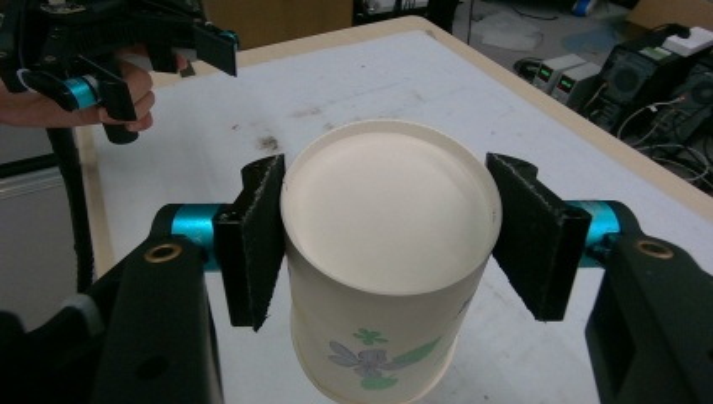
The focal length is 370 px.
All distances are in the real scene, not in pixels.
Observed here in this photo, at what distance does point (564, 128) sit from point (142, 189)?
486 millimetres

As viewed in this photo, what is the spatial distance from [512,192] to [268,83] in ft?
1.512

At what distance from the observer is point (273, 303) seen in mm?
282

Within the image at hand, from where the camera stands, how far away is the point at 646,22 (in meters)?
2.142

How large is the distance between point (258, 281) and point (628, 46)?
5.588ft

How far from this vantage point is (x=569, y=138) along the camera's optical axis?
17.33 inches

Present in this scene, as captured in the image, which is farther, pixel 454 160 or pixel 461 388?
pixel 461 388

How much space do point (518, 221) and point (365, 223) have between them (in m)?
0.036

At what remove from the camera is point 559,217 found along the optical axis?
0.233 ft

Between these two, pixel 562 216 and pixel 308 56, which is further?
pixel 308 56

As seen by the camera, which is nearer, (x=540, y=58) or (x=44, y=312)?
(x=44, y=312)

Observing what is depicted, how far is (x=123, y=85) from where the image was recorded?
188 mm

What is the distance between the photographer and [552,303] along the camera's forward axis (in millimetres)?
78

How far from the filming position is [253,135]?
1.367 ft

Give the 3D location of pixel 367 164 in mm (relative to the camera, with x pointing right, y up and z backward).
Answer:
(3, 9, -91)

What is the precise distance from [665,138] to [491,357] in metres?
1.700

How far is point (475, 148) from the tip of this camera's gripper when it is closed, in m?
0.339

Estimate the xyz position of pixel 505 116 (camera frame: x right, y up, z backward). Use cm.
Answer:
(19.0, 10.8, -46.5)

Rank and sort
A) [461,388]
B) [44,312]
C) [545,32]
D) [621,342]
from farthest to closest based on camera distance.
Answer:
[545,32]
[44,312]
[461,388]
[621,342]

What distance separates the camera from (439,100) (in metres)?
0.484

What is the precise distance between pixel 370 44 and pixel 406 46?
5.7cm

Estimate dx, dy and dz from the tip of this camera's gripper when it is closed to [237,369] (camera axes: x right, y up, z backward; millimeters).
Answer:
(-90, -109, -137)

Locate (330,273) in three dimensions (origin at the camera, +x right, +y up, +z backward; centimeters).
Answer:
(-0.5, -1.5, -7.6)

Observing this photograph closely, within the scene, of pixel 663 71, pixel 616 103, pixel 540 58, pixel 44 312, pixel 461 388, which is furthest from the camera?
pixel 540 58

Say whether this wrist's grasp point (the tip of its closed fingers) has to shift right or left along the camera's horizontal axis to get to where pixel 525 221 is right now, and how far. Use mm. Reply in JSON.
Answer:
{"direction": "right", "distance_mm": 29}

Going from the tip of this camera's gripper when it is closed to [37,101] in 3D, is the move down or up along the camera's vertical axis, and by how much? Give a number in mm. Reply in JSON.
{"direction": "up", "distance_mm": 81}

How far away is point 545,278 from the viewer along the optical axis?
7.6 centimetres
